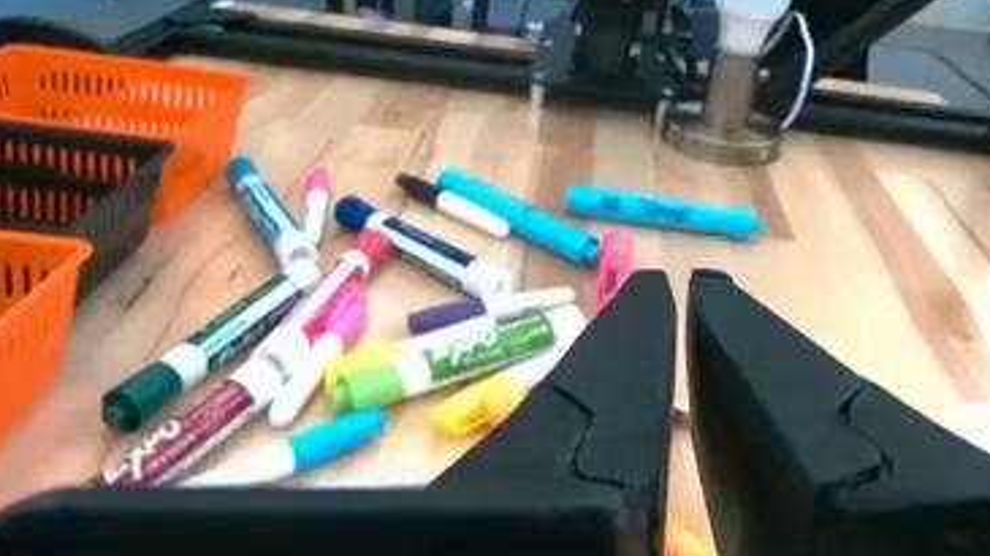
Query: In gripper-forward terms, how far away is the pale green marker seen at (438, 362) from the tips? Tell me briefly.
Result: About 221 millimetres along the axis.
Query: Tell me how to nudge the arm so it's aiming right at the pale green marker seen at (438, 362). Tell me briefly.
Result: 80 millimetres left and 149 millimetres down should do it.
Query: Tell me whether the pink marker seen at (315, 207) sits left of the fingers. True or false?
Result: True.
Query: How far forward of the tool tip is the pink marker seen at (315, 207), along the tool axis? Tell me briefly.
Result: 356 millimetres or so.
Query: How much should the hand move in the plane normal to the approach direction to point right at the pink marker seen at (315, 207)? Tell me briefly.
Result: Shift 172 millimetres left and 136 millimetres down.
